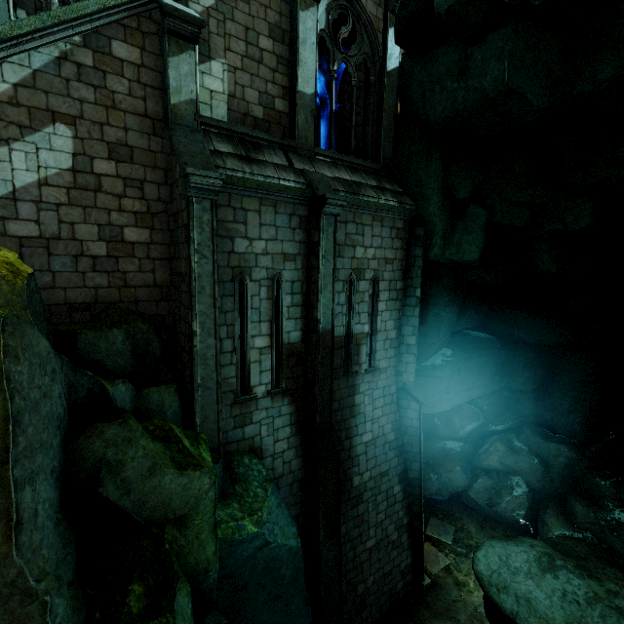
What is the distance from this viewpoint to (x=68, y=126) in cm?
604

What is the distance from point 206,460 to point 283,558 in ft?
10.4

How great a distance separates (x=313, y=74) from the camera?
8328mm

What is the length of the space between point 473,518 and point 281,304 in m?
15.4

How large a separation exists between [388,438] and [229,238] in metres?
8.50

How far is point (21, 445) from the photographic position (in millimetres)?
2904

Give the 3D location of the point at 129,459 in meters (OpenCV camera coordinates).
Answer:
(-2.41, 1.94, 4.11)

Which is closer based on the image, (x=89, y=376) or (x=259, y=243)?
(x=89, y=376)

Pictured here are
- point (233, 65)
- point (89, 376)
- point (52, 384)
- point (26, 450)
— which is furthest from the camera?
point (233, 65)

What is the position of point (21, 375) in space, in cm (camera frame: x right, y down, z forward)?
(-283, 62, 304)

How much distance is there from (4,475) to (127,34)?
8028 mm

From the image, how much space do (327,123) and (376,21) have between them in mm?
3387

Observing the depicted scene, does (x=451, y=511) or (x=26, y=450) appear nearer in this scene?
(x=26, y=450)

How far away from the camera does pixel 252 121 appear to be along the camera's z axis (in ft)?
26.2

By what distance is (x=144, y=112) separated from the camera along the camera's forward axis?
6699 millimetres

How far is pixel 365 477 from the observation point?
10305 mm

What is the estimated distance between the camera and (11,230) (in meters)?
5.79

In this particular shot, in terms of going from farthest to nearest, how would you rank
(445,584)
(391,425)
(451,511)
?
1. (451,511)
2. (445,584)
3. (391,425)

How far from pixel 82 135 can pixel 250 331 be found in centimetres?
522

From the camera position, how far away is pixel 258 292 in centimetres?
764

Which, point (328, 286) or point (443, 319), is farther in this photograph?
point (443, 319)

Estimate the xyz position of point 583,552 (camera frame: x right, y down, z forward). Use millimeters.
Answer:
(6820, 6036, 7836)

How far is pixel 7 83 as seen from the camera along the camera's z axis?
552 centimetres
